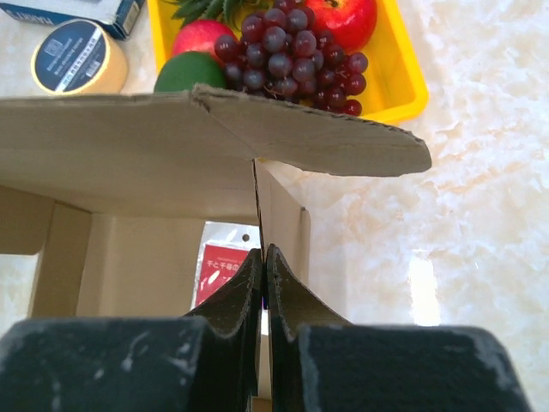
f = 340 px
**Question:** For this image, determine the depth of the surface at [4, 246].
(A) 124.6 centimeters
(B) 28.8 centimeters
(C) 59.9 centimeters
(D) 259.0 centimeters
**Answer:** B

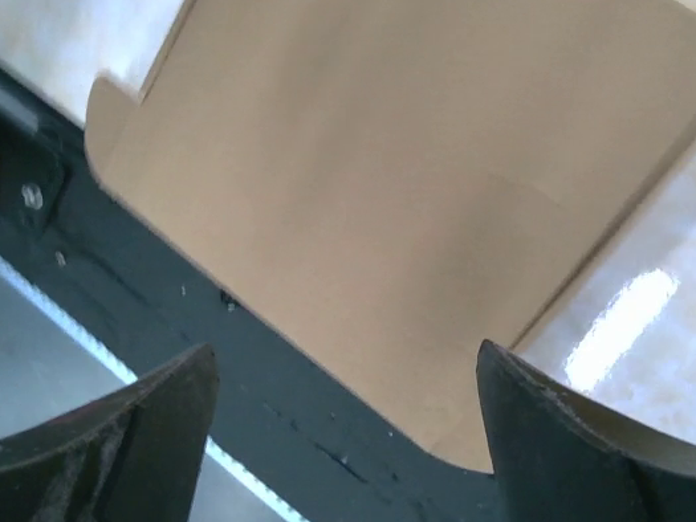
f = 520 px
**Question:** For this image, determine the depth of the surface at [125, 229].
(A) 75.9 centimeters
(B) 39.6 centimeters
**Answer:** B

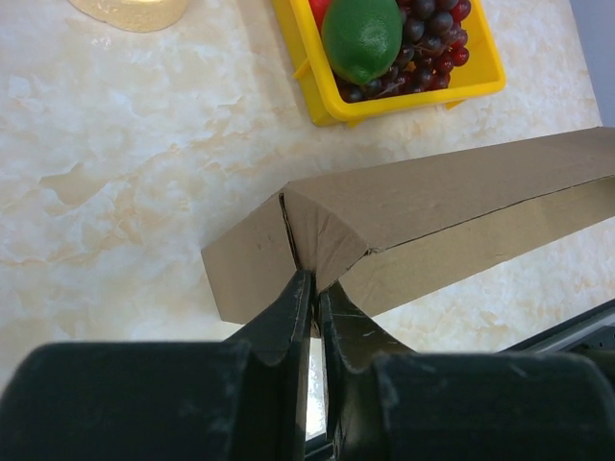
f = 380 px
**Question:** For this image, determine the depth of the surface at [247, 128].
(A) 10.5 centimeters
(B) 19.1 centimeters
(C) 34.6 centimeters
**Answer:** C

